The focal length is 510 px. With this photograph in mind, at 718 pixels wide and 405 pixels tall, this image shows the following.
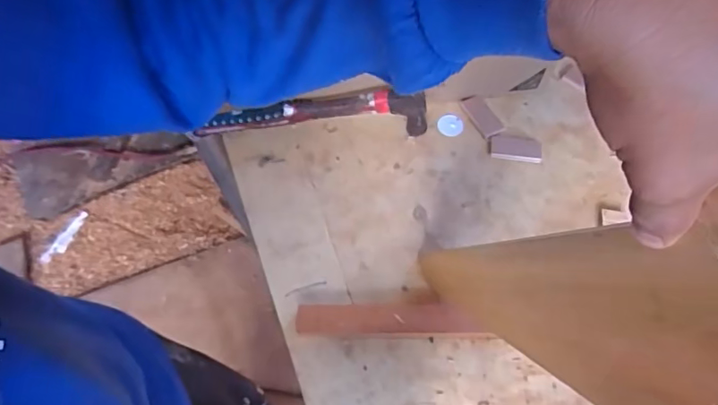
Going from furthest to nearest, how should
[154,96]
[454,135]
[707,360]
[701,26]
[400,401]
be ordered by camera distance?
[454,135] → [400,401] → [154,96] → [707,360] → [701,26]

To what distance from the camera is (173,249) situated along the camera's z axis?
59.74 inches

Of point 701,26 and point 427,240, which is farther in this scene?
point 427,240

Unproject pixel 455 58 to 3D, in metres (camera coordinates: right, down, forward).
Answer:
(0.038, -0.056, 0.202)

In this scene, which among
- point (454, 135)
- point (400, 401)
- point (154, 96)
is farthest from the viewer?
point (454, 135)

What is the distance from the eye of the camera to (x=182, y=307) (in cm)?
143.0

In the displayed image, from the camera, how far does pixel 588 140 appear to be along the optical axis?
0.70 m

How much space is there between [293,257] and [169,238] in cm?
104.3

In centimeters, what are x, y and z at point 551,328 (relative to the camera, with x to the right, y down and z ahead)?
(12.7, 8.3, 33.9)

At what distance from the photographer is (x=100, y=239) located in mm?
1546

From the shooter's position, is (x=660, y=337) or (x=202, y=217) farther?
(x=202, y=217)

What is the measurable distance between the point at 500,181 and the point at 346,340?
288mm

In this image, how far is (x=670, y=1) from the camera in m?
0.14

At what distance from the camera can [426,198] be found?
0.66 m

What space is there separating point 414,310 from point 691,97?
1.468 ft

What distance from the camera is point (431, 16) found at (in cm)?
17.9

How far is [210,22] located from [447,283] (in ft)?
1.22

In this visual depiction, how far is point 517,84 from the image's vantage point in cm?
72.4

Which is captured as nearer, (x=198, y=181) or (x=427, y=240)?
(x=427, y=240)

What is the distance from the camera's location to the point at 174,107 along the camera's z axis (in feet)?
0.94

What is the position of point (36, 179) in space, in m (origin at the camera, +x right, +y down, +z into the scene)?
(-1.002, -0.071, 1.595)

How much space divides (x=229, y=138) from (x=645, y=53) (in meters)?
0.61

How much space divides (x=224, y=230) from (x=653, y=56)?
4.870ft
